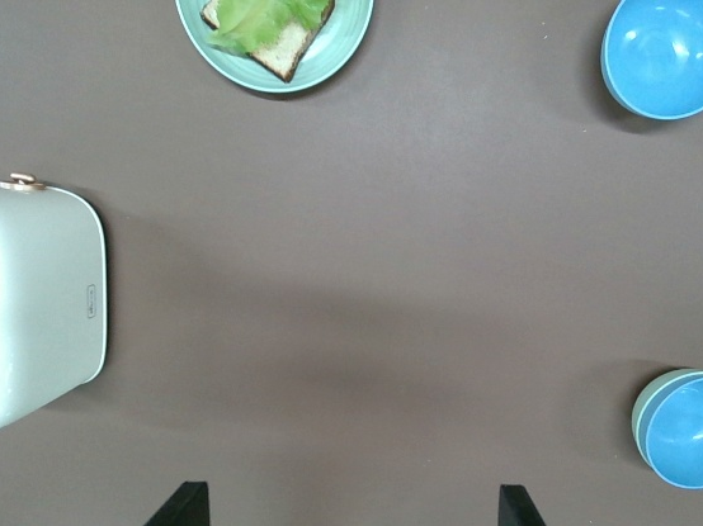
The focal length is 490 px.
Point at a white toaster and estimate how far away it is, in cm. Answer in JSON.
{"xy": [41, 235], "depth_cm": 46.7}
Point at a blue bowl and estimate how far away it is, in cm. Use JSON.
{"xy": [697, 423], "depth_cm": 60.1}
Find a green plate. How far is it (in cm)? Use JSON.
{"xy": [341, 32], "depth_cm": 50.6}
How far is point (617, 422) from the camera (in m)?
0.612
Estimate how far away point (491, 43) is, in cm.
51.1
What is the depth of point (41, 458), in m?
0.641
